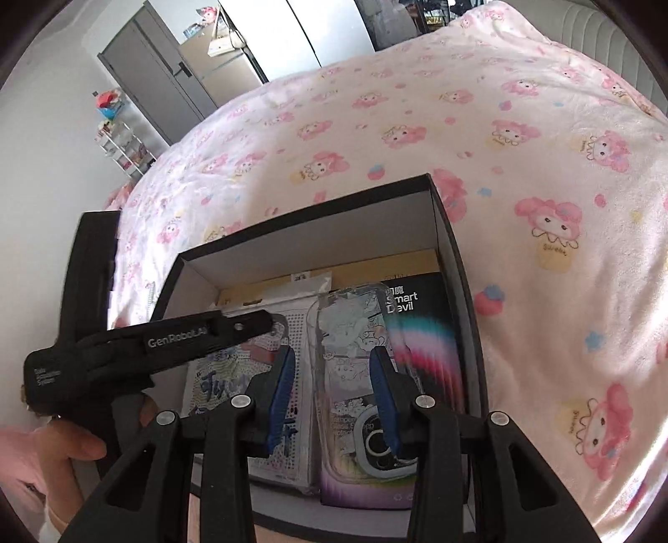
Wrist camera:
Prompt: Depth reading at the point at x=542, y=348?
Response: Roughly 16.4 cm from the viewpoint.

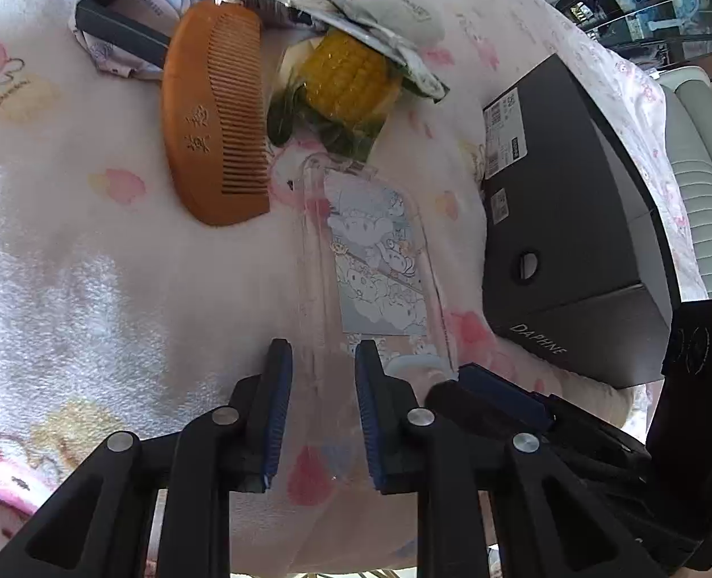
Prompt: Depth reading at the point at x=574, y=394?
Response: Roughly 26.7 cm from the viewpoint.

